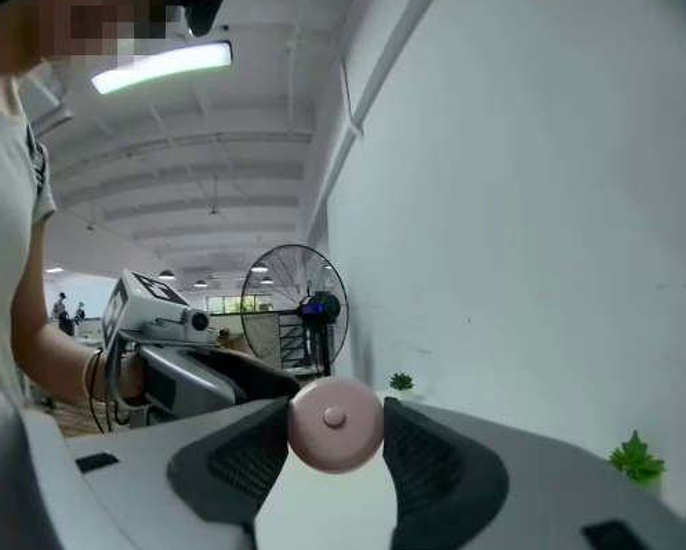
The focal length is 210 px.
which one is more distant the spot at 452,311 or the spot at 235,268
Tell me briefly.
I think the spot at 235,268.
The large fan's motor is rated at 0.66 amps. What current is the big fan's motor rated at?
The fan's motor is rated at 0.66 amps.
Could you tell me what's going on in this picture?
A gripper with dark fingers holds a round pink object over a pale surface, with a person holding another gripper device, a large fan and small green plants nearby.
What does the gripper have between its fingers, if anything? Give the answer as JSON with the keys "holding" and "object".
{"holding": true, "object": "round pink object with a small raised button in the center"}
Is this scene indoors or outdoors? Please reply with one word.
Indoors
Estimate depth: the tape measure located at 336,424. Roughly is fine. Tell me briefly.
Roughly 97 mm from the viewpoint.
I want to know how far the spot at 374,343 is from the camera. Roughly is fine. Tell me briefly.
1007 mm, roughly.
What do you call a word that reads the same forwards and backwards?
A palindrome
Tell me the distance from the viewpoint to the spot at 376,118. Roughly is fine. Tell me briefly.
About 926 mm.
